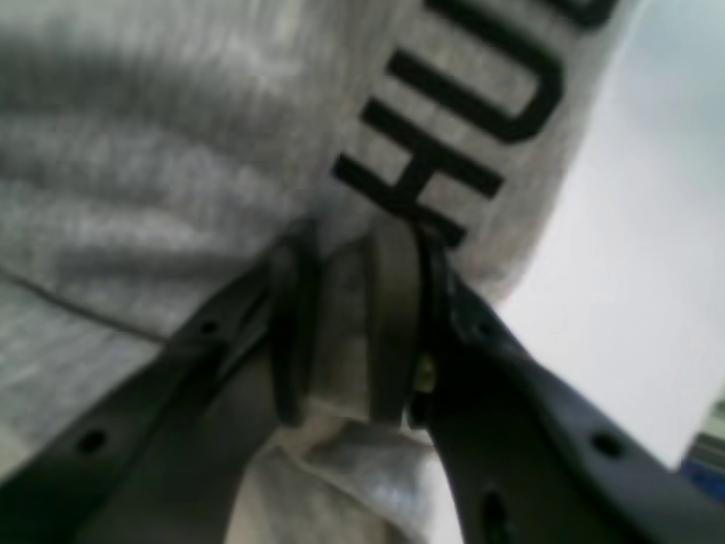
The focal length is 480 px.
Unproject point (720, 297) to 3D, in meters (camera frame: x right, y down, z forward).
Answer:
(0.127, 0.009, 0.174)

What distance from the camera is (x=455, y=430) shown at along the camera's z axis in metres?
0.089

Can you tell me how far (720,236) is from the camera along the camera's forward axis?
175mm

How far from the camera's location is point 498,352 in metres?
0.077

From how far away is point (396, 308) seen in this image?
8.8cm

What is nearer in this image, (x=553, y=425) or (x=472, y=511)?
(x=553, y=425)

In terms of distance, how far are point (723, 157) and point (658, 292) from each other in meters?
0.055

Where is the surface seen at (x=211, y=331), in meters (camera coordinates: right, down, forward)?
(-0.027, 0.010, 0.084)

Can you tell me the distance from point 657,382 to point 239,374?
151mm

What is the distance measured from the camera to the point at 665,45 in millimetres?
172

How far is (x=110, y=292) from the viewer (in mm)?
111

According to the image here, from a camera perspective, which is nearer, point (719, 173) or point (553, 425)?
point (553, 425)

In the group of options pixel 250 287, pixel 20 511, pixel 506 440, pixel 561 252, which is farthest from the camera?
pixel 561 252

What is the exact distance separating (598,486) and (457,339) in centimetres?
3.2

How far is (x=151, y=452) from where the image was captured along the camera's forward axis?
0.195 ft

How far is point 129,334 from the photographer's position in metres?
0.112

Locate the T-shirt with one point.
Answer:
(129, 140)

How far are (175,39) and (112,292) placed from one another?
0.190ft
